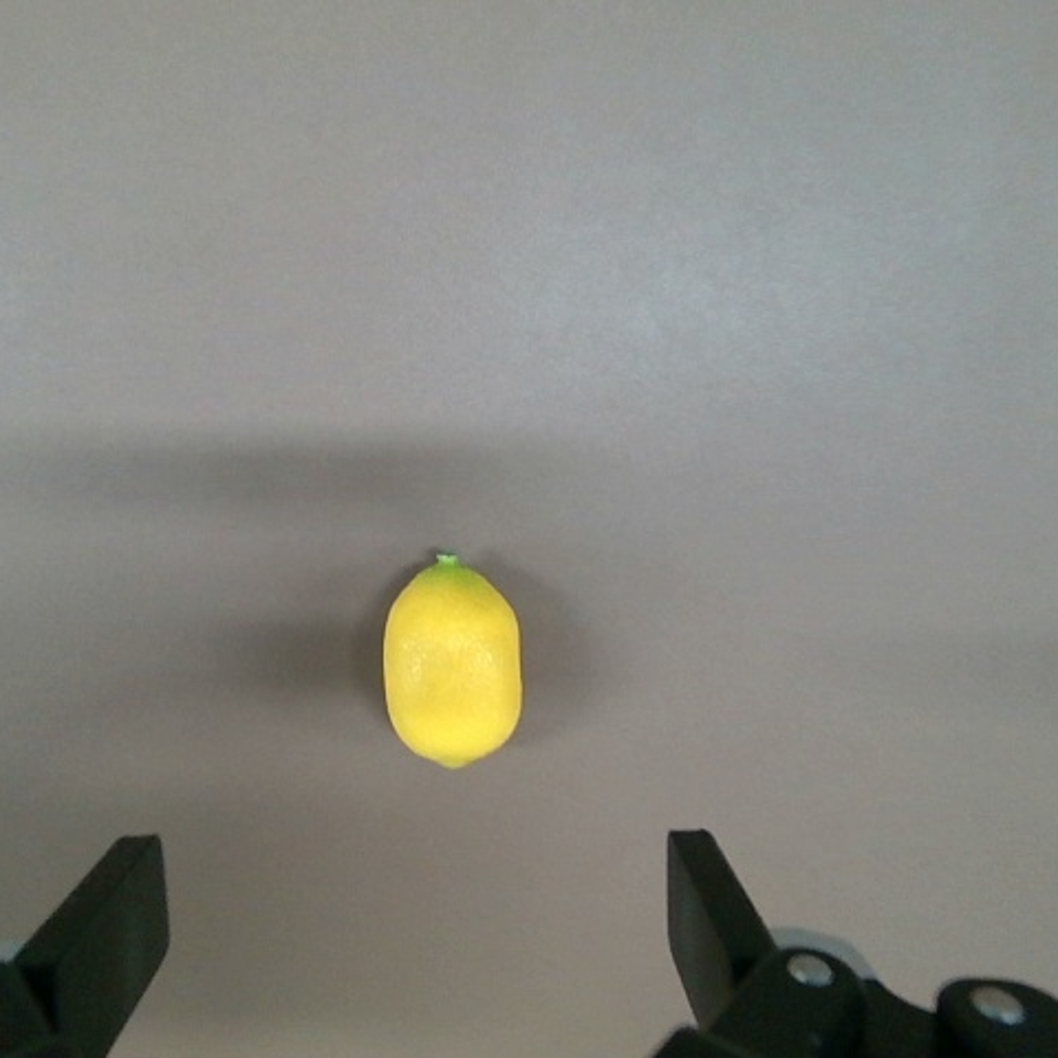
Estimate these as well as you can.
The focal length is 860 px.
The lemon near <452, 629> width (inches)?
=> 2.2 in
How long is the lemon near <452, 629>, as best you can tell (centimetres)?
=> 9.1 cm
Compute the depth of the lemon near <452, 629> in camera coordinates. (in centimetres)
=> 34.5 cm
